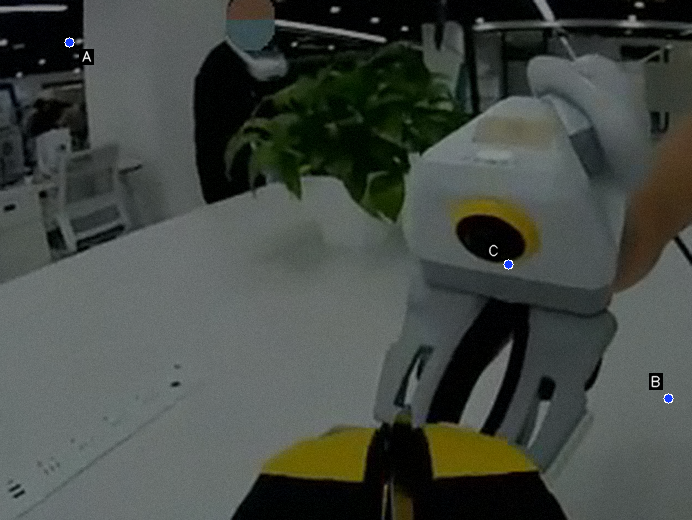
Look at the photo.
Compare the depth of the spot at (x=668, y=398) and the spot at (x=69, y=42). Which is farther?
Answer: The spot at (x=69, y=42)
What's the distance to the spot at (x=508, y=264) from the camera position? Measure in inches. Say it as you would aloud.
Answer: Six inches
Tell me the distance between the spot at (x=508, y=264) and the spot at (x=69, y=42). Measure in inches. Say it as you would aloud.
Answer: Two hundred forty-five inches
